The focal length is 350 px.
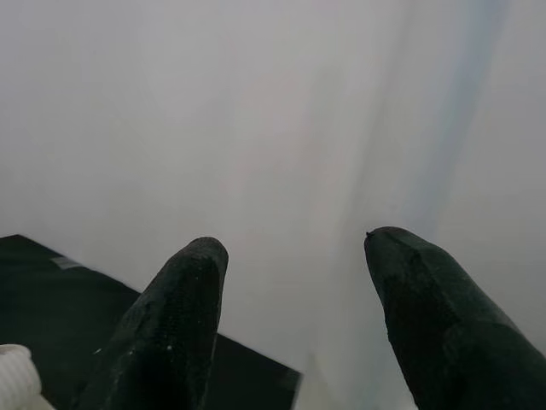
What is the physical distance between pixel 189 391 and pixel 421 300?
4.9 centimetres

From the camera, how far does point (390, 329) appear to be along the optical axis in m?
0.09

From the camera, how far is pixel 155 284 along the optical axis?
7.4cm

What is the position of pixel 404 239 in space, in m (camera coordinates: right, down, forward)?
(0.031, 0.008, 0.085)

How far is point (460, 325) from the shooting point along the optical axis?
6.1 centimetres

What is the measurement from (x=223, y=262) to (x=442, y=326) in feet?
0.19

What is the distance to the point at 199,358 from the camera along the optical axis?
0.07 metres

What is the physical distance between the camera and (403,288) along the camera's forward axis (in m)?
0.08

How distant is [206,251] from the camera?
0.290 ft

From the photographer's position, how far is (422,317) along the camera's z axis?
7.0 cm

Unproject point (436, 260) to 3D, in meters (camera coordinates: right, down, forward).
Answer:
(0.034, 0.012, 0.074)

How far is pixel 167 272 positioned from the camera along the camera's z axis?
7.7cm

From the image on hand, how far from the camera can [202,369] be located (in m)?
0.08

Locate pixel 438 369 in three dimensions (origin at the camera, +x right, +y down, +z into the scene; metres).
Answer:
(0.030, 0.031, 0.065)
